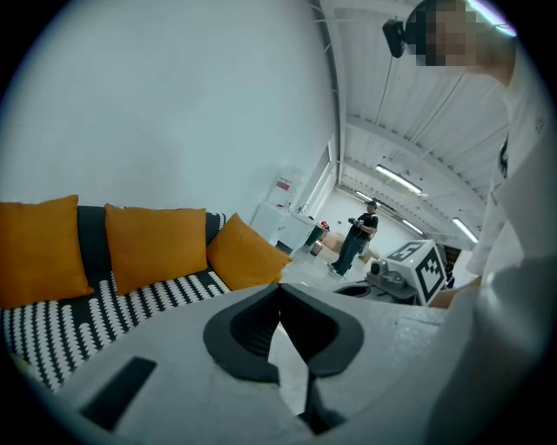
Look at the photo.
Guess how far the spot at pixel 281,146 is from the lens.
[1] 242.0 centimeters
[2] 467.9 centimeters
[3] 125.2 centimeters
[3] 125.2 centimeters
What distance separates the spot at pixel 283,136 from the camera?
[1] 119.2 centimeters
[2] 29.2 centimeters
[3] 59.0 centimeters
[1] 119.2 centimeters
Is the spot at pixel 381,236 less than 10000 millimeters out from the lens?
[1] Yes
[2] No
[1] Yes
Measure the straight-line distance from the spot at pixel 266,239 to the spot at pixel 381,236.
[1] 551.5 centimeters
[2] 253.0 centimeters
[1] 551.5 centimeters
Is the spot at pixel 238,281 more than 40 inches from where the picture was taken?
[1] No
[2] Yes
[1] No
